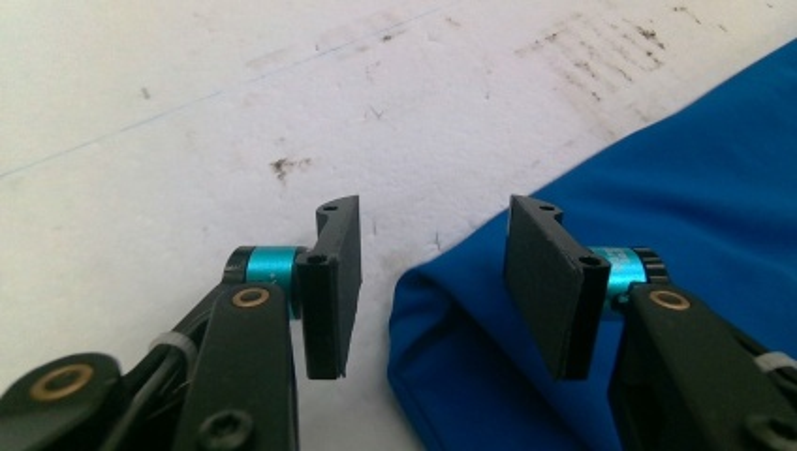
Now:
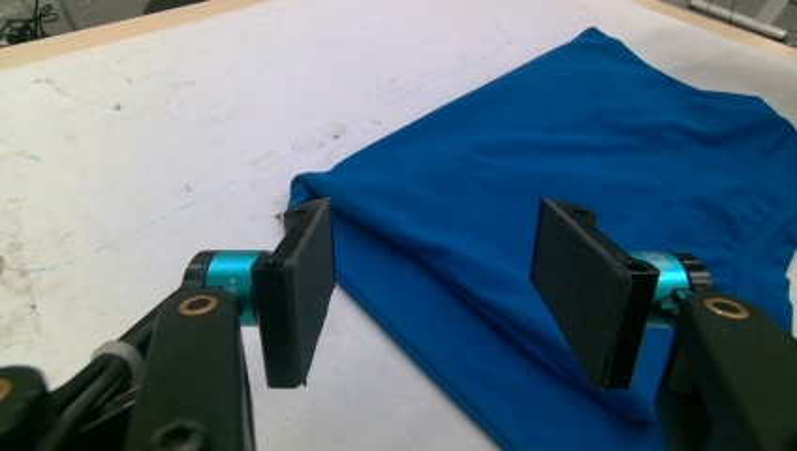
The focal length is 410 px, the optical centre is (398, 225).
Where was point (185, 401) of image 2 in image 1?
on the gripper
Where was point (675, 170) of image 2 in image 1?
out of view
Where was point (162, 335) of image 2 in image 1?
on the gripper
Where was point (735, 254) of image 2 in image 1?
out of view
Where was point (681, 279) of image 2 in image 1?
on the gripper
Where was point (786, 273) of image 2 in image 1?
out of view
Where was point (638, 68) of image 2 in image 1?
out of view
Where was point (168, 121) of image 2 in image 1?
out of view
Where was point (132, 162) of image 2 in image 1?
[65, 34]
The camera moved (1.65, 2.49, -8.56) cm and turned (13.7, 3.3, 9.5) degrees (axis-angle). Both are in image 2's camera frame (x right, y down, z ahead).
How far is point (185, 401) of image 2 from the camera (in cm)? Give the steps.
In image 1: it moves with the camera, so can't triangulate
Depth by eye ≈ 5.2 cm
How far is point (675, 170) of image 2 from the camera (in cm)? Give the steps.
In image 1: out of view, so can't triangulate
Depth by eye ≈ 27.2 cm
